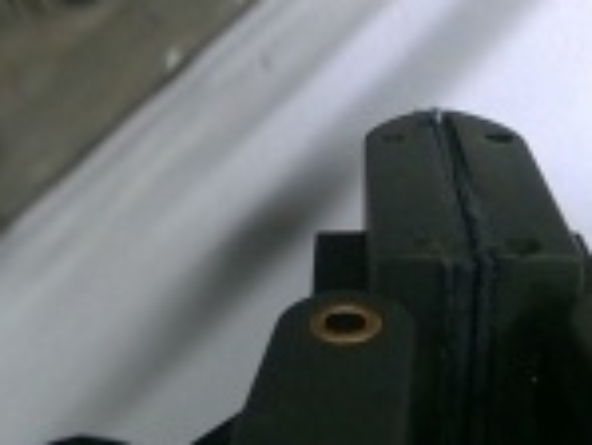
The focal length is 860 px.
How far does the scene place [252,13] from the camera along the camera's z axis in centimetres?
13.3

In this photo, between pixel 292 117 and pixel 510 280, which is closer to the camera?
pixel 510 280

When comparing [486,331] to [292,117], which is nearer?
[486,331]

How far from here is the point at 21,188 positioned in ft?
0.39

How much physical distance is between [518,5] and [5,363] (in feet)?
0.30

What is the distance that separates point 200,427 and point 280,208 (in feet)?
0.10

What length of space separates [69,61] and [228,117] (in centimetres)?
2.9

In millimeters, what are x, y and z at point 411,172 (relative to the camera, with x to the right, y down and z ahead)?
(12, -5, 88)

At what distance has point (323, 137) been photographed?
12.6 cm

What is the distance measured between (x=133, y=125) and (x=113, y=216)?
0.046 feet

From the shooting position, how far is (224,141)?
127 millimetres

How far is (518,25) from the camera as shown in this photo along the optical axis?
0.423 feet

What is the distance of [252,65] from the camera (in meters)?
0.13

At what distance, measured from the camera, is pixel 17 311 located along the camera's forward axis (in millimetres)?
123

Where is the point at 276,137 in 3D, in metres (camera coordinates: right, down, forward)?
(-0.003, -0.013, 0.127)

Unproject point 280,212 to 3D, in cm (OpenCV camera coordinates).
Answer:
(-0.2, -0.2, 12.4)

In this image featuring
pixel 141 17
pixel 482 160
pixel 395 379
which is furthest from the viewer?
pixel 141 17

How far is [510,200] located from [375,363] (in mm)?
25

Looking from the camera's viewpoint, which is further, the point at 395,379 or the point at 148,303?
the point at 148,303

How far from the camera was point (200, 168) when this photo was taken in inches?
4.97

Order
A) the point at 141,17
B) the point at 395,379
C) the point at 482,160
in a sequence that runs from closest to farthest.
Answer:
the point at 395,379 < the point at 482,160 < the point at 141,17

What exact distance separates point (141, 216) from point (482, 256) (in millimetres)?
64

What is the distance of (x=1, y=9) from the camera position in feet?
0.30
